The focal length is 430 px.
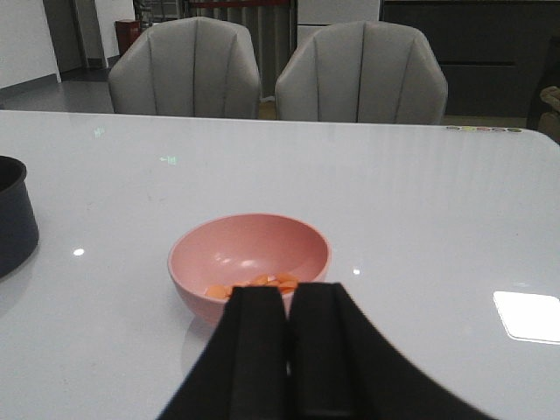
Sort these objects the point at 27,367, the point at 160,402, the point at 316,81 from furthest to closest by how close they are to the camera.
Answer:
the point at 316,81, the point at 27,367, the point at 160,402

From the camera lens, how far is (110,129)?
2.843 ft

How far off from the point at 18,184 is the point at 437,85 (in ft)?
3.36

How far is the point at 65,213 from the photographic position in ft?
1.79

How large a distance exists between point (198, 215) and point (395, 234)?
24.2cm

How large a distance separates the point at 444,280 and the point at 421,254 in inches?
1.82

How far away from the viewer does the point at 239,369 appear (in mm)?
86

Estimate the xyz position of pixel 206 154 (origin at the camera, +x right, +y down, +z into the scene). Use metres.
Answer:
(-0.132, -0.080, 0.737)

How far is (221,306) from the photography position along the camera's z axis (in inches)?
11.98

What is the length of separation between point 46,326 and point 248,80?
999 mm

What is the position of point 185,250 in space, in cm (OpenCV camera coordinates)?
(-8.8, 4.5, 38.6)

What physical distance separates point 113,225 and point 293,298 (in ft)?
1.49

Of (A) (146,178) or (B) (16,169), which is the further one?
(A) (146,178)

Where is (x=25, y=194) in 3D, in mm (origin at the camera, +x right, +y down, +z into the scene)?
(-264, -6, 443)

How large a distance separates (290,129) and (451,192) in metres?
0.36

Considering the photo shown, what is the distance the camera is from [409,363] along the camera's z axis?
84 mm

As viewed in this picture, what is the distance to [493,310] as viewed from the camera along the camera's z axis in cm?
37.9

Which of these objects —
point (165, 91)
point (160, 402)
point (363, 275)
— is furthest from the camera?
point (165, 91)

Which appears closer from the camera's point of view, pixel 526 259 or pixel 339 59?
pixel 526 259

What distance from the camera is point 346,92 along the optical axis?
4.210 feet

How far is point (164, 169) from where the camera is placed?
67.9 centimetres

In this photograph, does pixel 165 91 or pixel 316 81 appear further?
pixel 165 91

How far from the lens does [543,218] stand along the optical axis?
524mm
